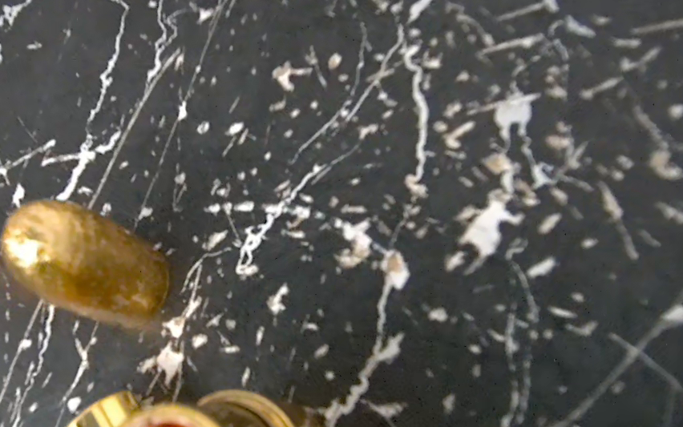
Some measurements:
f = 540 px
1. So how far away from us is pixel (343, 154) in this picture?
115 mm
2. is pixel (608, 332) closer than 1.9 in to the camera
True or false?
False
